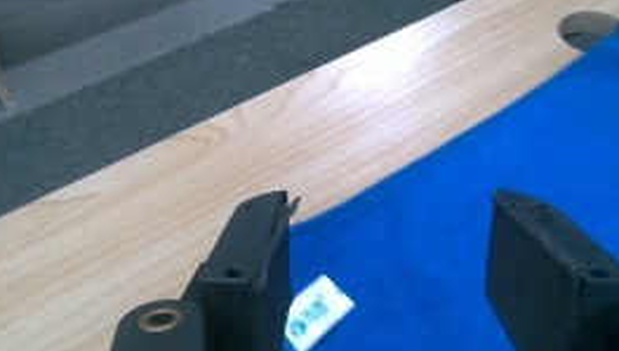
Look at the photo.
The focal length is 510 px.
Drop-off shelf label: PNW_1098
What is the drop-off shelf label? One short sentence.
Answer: The drop-off shelf label is PNW_1098.
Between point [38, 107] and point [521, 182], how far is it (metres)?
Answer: 1.267 meters.
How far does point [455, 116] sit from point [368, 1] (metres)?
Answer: 1.199 meters.
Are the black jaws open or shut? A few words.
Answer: Open, with a gap between
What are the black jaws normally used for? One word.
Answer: Grasping
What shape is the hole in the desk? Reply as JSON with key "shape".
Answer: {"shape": "round"}
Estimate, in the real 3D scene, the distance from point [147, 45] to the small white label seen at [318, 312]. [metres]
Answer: 1.287 meters.
